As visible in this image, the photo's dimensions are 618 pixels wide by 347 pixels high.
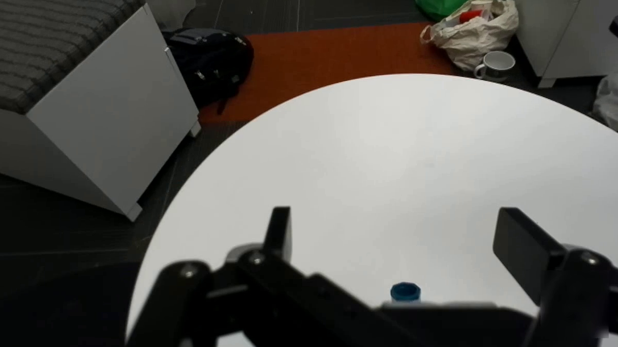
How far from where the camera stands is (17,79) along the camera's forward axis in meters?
0.88

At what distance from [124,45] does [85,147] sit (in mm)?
303

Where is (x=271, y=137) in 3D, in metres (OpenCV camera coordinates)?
(-0.049, -0.048, 0.500)

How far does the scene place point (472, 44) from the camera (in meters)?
1.55

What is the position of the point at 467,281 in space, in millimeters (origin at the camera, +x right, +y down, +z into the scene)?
(154, 105, 362)

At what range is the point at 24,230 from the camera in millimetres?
1323

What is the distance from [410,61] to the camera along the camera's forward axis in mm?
1670

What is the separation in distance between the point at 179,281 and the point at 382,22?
196.2cm

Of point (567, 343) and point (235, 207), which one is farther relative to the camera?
point (235, 207)

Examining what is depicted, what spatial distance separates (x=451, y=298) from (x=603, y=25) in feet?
4.58

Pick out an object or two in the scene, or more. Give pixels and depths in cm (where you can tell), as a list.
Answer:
- grey cabinet (111, 125): 109.6 cm
- cloth bag (470, 32): 154.1 cm
- marker (405, 291)
- black backpack (209, 62): 149.6 cm

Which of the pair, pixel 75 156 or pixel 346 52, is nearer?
pixel 75 156

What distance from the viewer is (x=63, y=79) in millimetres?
934

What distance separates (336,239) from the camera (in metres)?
0.40

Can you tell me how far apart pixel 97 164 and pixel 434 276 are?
1.02 metres

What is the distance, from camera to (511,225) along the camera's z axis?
144 mm

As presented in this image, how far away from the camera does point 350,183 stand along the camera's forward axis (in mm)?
445

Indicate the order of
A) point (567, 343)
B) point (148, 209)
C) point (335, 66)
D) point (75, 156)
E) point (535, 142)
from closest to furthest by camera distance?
point (567, 343)
point (535, 142)
point (75, 156)
point (148, 209)
point (335, 66)
